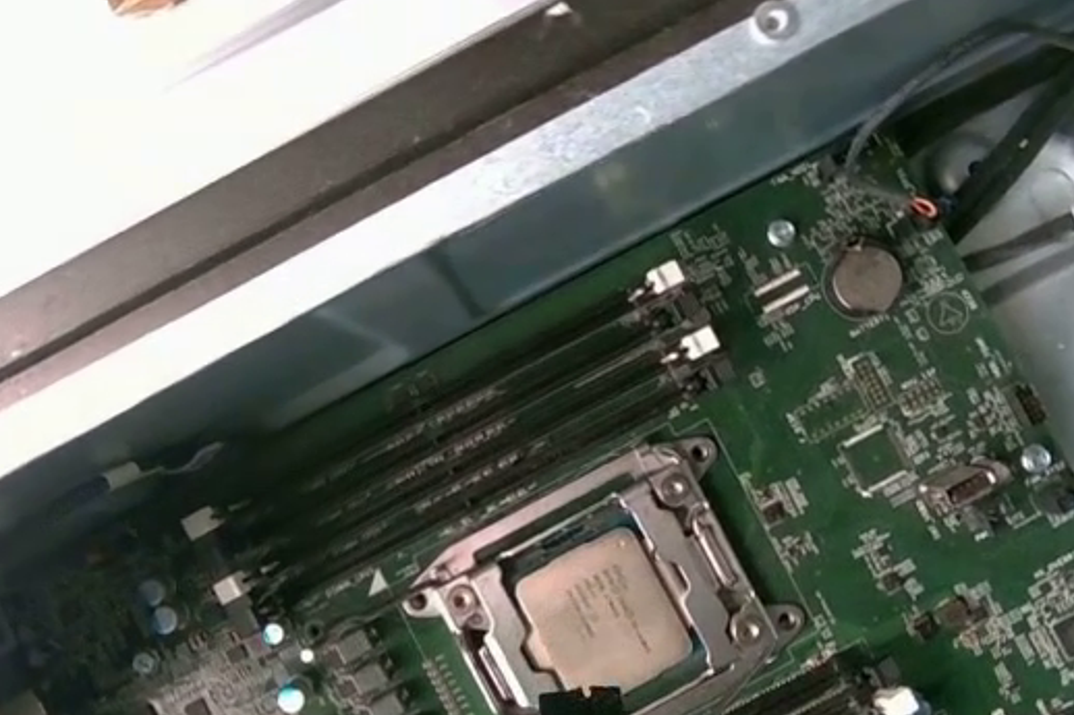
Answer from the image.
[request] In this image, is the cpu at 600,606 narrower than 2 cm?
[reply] No.
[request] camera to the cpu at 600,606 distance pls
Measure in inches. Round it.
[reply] About 9 in.
